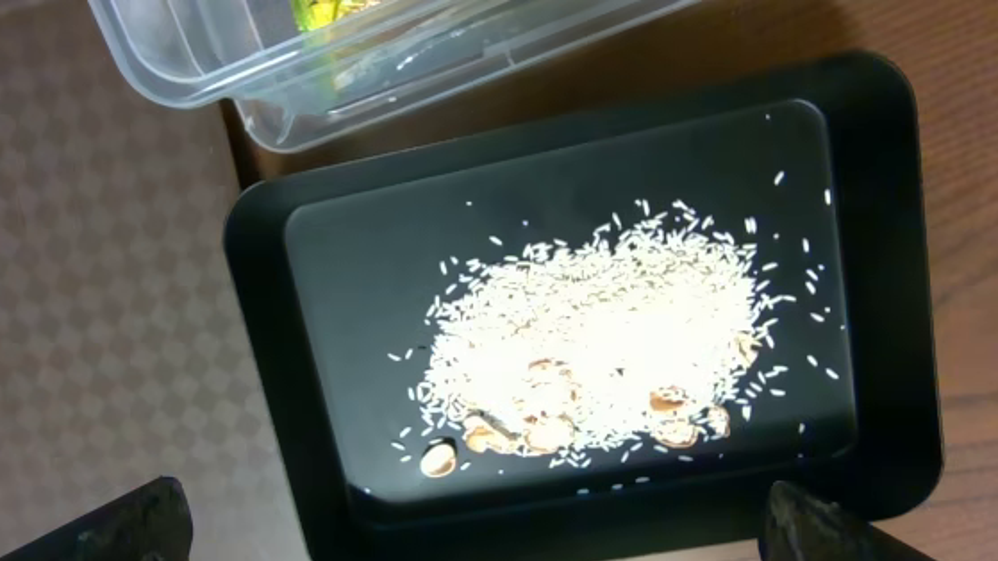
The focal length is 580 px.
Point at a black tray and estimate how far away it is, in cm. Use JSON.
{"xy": [343, 231], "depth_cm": 27.0}
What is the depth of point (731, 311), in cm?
26.2
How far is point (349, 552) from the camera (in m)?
0.278
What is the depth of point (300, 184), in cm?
24.9
